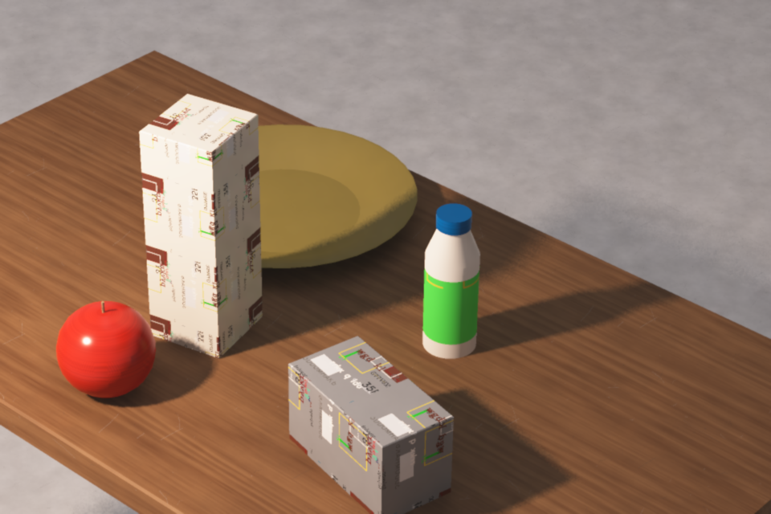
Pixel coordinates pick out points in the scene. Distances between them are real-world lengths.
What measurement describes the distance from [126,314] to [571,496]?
1.303 ft

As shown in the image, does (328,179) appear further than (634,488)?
Yes

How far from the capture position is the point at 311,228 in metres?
2.044

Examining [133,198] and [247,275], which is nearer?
[247,275]

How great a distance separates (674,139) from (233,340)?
2.075 metres

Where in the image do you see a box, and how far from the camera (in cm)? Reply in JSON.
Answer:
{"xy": [202, 224], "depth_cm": 180.7}

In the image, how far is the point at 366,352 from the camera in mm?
1758

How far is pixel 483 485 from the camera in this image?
5.713 ft

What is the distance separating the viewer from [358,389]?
1.716 meters

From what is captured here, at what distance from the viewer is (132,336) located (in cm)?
179.3

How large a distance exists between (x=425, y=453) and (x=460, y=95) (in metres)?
2.319

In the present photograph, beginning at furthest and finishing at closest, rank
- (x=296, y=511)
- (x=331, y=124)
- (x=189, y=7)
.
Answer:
(x=189, y=7), (x=331, y=124), (x=296, y=511)

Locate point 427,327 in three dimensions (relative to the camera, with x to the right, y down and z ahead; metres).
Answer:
(0.036, 0.061, 1.877)

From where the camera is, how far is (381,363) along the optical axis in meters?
1.746

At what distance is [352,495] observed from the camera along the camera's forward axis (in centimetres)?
172.4

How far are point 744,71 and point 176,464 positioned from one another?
2500mm

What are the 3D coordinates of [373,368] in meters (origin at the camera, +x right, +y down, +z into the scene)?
(-0.009, 0.089, 1.740)

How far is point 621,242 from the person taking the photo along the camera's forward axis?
3.565 metres
